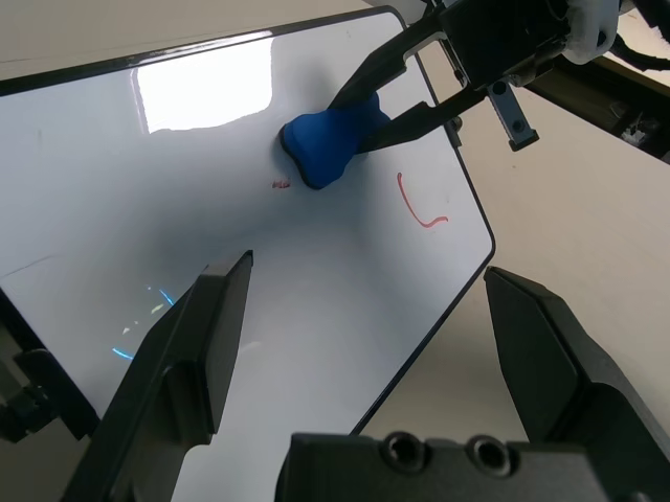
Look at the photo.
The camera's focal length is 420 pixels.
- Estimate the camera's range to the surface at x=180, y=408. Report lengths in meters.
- 0.082 m from the camera.
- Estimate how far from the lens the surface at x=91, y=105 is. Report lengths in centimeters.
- Roughly 15.5 cm from the viewpoint.
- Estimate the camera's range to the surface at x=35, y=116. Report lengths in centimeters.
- Somewhere near 14.2 cm.
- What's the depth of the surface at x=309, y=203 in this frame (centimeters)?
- Around 23.1 cm.
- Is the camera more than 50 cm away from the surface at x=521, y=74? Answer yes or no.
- No
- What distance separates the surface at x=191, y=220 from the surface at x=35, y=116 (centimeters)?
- Looks like 6.5 cm.
